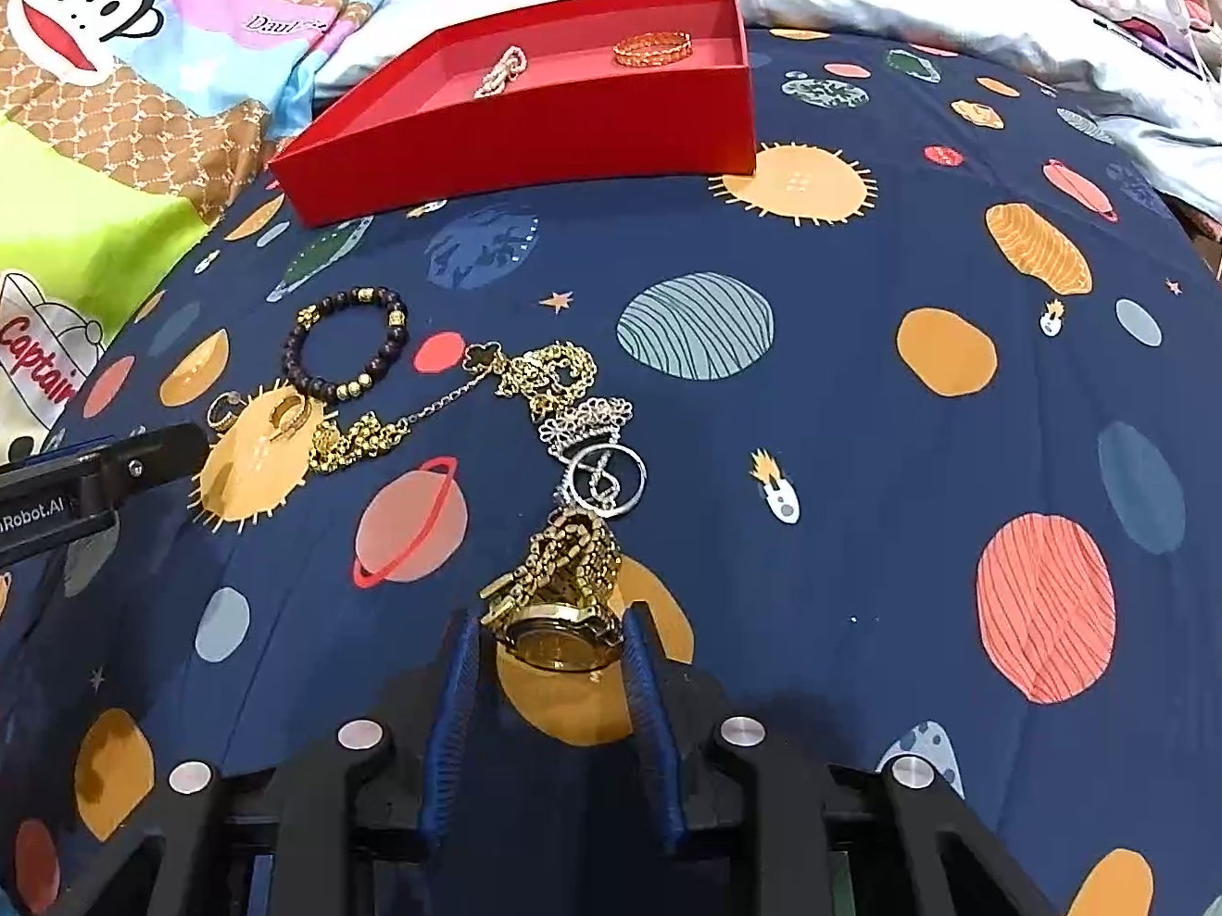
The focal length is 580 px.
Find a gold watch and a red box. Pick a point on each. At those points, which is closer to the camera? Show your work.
Gold watch: at (548, 612), depth: about 11.7 cm
Red box: at (404, 140), depth: about 22.3 cm
Depths: 11.7 < 22.3
Closer: gold watch
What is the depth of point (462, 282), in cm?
21.3
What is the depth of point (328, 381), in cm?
20.4
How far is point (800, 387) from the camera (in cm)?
14.7
